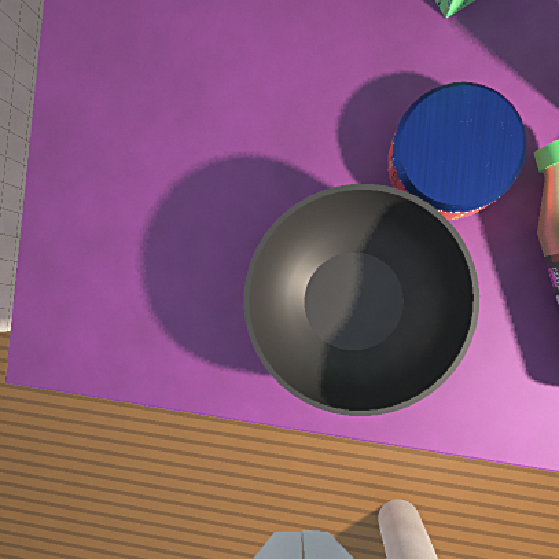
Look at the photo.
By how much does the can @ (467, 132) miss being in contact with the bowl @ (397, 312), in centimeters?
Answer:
1.3
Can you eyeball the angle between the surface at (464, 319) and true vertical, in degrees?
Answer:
7
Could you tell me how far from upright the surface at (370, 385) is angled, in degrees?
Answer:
34
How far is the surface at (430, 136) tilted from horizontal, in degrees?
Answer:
0
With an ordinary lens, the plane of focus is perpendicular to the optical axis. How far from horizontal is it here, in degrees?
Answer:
7
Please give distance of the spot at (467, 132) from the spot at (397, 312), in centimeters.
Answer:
12.7
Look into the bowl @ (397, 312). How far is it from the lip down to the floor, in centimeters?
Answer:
5.5
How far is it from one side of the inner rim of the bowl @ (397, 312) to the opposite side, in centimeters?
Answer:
13.6
